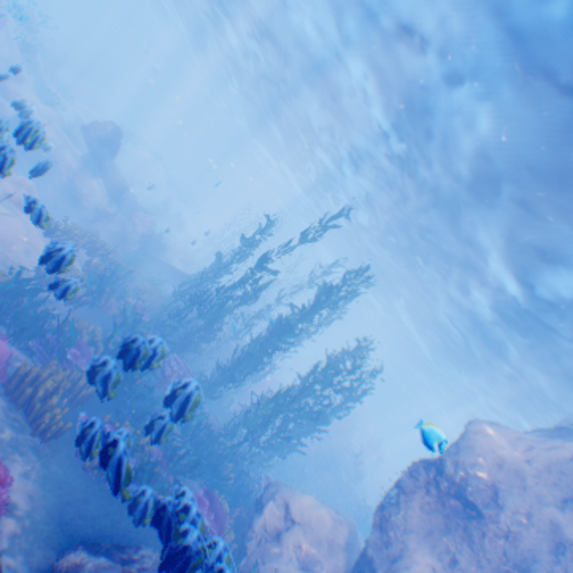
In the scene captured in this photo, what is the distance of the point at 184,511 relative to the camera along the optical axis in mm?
6133

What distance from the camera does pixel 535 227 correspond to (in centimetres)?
1594

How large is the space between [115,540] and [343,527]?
6.01m

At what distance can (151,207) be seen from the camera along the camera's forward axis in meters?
42.2

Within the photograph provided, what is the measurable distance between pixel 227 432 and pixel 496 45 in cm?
1169

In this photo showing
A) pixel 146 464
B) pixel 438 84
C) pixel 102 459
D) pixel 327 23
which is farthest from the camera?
pixel 327 23

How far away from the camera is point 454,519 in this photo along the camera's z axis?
1186cm

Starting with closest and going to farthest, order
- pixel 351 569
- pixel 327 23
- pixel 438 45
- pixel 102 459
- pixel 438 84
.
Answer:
pixel 102 459 < pixel 351 569 < pixel 438 45 < pixel 438 84 < pixel 327 23

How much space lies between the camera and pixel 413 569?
1100cm

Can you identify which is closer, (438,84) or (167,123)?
(438,84)

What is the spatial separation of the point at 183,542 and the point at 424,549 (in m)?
7.51

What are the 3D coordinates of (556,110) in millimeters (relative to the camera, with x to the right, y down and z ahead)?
(6062, -4054, 11532)

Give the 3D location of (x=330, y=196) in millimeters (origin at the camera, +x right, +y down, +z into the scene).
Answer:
(3270, -7112, 38467)

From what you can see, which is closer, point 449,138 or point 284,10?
point 449,138

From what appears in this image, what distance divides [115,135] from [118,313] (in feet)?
44.5

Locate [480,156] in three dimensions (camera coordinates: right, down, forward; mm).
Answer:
(5930, -4119, 15763)

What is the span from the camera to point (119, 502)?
9.04 metres

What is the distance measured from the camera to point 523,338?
23624 millimetres

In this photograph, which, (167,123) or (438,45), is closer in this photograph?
(438,45)

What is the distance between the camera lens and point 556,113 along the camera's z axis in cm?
1160

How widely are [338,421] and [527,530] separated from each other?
21442mm

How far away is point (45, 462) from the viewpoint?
26.8 feet

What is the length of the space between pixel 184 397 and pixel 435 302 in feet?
89.3
